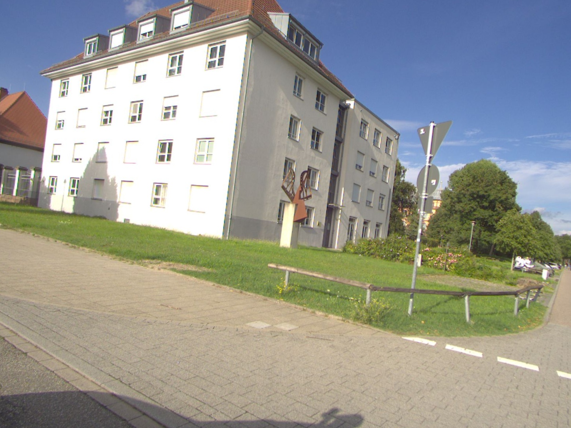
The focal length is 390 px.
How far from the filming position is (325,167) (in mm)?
29298

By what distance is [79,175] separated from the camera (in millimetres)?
31592

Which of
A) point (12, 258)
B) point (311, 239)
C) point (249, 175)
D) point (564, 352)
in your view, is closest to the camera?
point (564, 352)

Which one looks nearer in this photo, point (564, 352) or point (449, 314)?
point (564, 352)

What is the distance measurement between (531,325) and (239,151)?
16.6 metres

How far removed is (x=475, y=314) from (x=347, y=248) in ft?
59.7

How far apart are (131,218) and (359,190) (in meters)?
18.7

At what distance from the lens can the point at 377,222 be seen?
3809 centimetres

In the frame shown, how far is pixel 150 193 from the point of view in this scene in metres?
25.7

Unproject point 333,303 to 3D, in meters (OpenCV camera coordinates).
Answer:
(0.93, 1.64, 7.33)

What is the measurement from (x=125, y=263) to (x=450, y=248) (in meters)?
23.1

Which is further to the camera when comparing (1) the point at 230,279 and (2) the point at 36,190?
(2) the point at 36,190

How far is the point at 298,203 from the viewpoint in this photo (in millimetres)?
21203

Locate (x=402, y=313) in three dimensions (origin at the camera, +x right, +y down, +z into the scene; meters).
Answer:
(2.26, 1.86, 7.32)

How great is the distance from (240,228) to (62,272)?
14.4m

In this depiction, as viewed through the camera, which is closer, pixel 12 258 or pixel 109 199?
pixel 12 258

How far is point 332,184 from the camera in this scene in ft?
106

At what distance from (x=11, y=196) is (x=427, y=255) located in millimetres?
39295

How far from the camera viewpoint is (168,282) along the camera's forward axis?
829 centimetres

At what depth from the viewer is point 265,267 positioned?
1198 centimetres

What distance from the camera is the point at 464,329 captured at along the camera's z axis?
7.02 m

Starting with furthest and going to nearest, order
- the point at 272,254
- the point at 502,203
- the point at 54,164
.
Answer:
the point at 502,203 → the point at 54,164 → the point at 272,254

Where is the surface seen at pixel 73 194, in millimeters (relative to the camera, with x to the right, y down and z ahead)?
(-17359, -1480, 32635)
